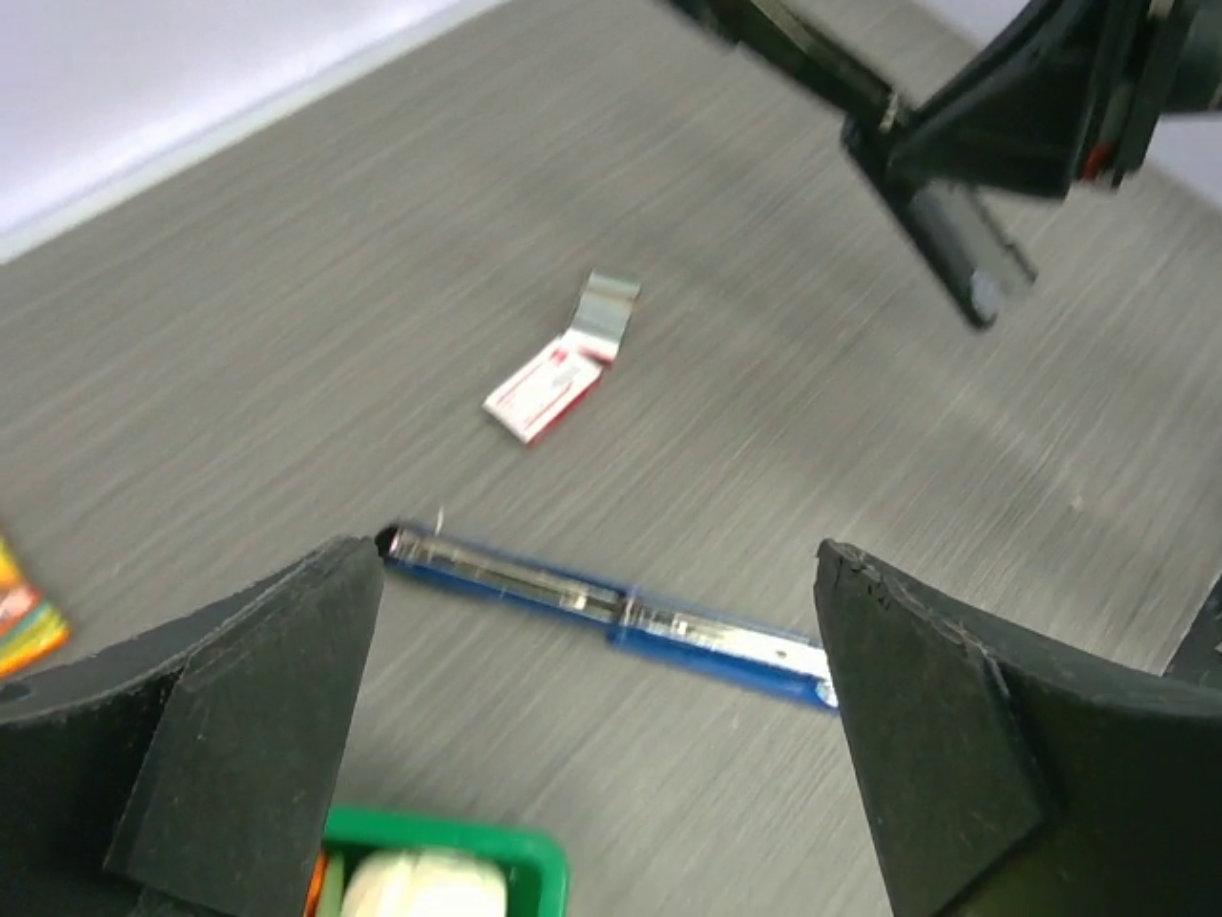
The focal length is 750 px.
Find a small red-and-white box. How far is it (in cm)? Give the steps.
Pixel: (531, 400)
Edges: (505, 425), (582, 353)
Size in pixels = √((582 − 505)² + (425 − 353)²) = 105 px
True size ≈ 7.0 cm
Distance = focal length × true size / size in pixels = 750 × 7.0 / 105 = 50.0 cm
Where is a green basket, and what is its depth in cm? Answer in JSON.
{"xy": [531, 864], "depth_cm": 32.2}
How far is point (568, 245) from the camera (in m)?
0.540
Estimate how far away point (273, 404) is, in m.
0.460
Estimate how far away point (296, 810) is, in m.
0.109
